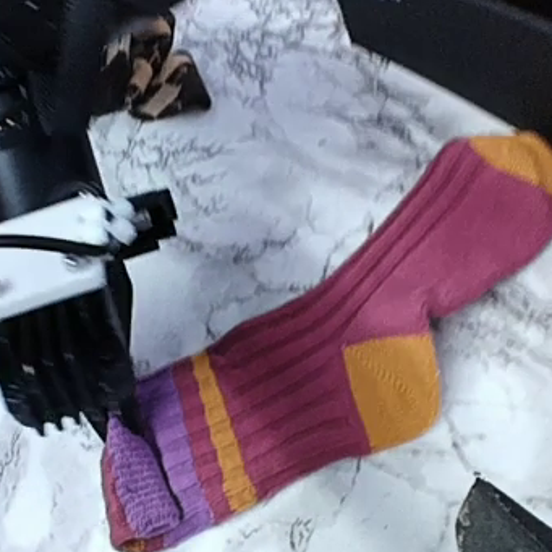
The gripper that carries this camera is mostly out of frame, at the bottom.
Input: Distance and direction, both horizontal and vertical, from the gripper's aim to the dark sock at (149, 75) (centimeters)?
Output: Left by 4.9 centimetres / up by 2.1 centimetres
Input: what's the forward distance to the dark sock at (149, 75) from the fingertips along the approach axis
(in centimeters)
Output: 41.2 centimetres
